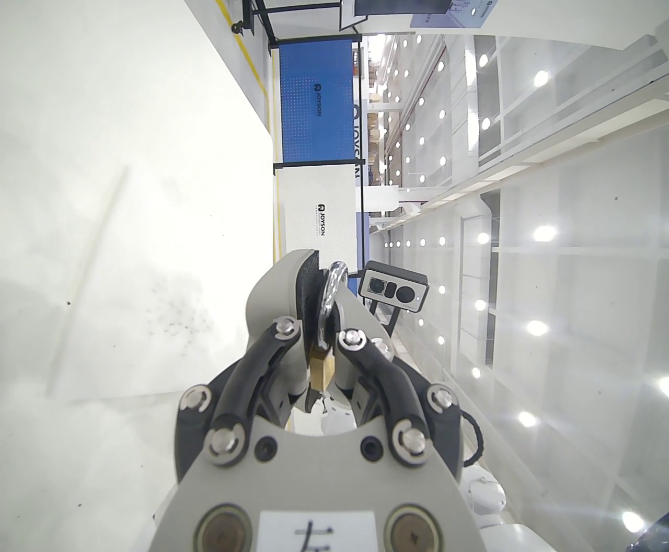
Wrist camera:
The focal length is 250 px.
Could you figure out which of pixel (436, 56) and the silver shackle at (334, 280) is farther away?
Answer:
That's pixel (436, 56).
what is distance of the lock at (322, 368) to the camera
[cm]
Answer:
It's 12.0 cm away.
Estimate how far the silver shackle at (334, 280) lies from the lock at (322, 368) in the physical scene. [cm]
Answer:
Just about 4.4 cm.
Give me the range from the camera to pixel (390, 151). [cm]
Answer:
Close to 658.9 cm.
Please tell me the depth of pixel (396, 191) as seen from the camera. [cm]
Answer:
The depth is 575.6 cm.
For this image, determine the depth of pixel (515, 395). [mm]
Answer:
Roughly 4401 mm from the viewpoint.
